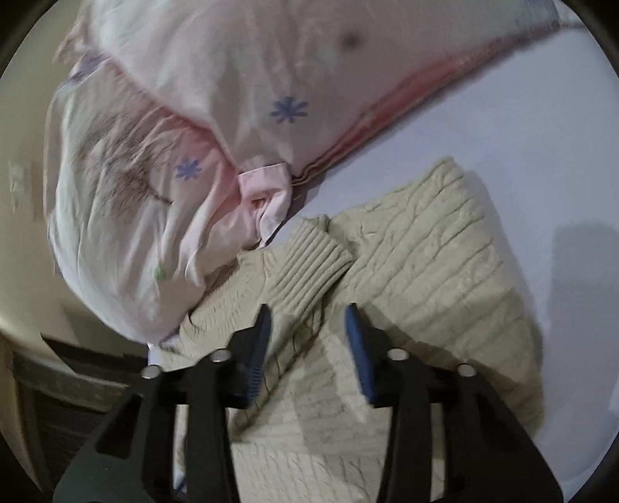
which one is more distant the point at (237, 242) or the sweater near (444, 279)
the point at (237, 242)
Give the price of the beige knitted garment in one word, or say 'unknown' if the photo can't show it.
Unknown
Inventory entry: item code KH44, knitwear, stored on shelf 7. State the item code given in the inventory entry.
Item code KH44
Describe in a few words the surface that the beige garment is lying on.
A pale, whitish-lavender sheet
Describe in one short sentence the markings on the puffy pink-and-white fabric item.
It has small blue star-like flower marks.
